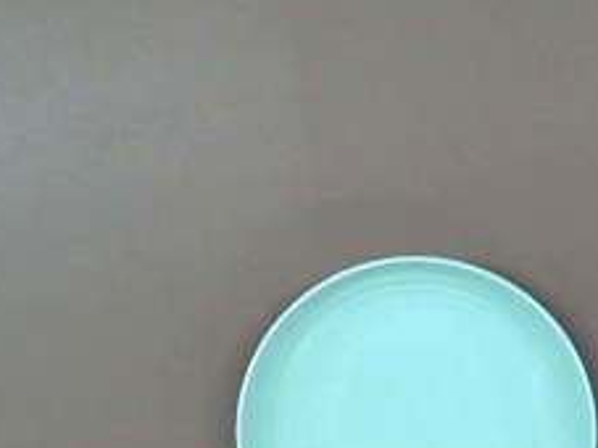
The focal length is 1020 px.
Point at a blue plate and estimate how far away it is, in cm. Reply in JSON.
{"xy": [414, 407], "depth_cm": 58.0}
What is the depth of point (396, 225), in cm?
56.9
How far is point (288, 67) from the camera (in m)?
0.557
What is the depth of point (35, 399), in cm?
59.0
